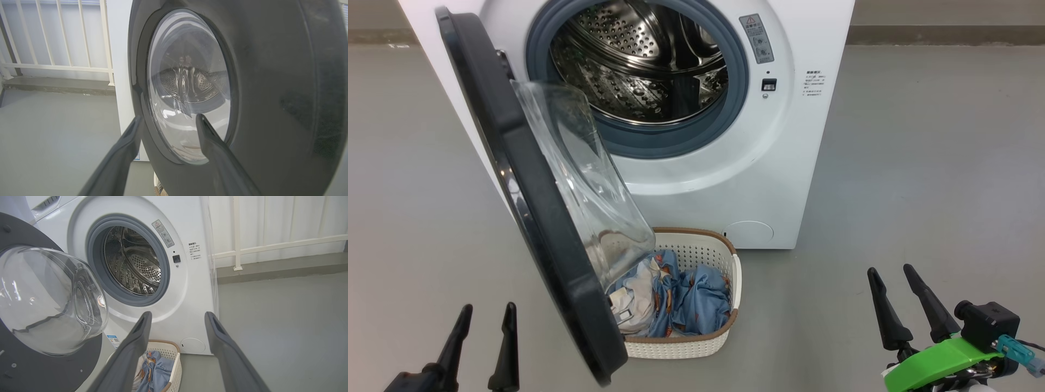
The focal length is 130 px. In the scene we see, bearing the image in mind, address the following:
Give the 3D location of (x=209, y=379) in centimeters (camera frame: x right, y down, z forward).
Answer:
(13.7, 31.8, 48.7)

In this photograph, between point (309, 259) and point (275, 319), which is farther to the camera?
point (309, 259)

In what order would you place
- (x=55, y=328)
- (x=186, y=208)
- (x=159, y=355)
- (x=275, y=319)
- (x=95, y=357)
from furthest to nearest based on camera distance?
1. (x=275, y=319)
2. (x=159, y=355)
3. (x=95, y=357)
4. (x=186, y=208)
5. (x=55, y=328)

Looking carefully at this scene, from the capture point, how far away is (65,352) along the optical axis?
0.951 feet

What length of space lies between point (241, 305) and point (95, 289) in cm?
79.7

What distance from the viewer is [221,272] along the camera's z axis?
1145 mm

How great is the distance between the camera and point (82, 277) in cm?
34.1

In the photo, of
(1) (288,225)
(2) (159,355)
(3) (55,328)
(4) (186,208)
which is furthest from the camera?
(1) (288,225)

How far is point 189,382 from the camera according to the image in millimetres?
497

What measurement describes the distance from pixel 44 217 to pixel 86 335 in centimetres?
43.7

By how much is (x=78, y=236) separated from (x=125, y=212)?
0.676 feet

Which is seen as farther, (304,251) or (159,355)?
(304,251)

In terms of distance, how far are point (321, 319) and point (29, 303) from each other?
102.3 cm

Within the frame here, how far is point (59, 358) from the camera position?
28.1 cm

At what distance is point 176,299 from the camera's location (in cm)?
47.0

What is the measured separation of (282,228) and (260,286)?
1.469 ft

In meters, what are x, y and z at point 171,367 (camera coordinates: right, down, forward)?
(-0.005, 0.260, 0.466)

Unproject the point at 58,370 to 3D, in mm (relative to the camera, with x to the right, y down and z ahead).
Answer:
(-241, 163, 272)

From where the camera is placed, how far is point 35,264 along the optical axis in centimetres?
26.1

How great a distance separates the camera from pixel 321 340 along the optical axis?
50.0cm

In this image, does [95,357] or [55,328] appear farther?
[95,357]

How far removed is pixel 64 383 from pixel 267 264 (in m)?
1.37

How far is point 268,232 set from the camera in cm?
97.7
